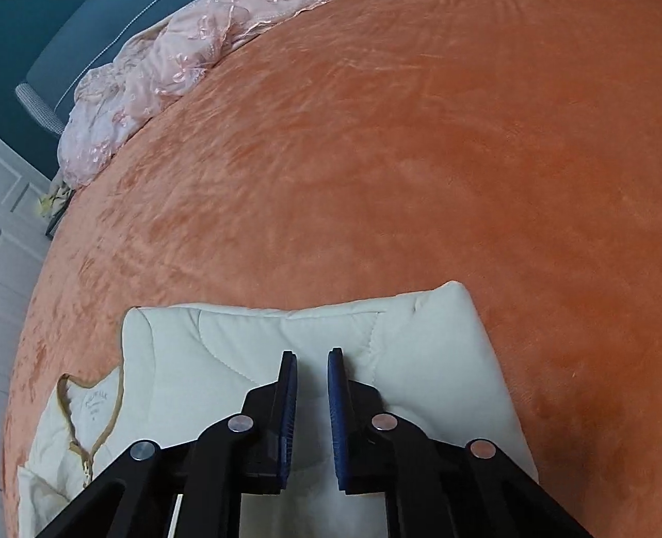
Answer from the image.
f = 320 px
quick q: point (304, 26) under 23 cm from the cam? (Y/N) N
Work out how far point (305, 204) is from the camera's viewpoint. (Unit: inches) 7.6 in
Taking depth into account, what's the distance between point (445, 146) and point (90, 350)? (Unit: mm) 352 mm
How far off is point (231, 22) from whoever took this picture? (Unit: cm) 63.3 cm
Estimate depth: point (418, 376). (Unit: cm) 10.6 cm
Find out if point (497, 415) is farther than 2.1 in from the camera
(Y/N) Y
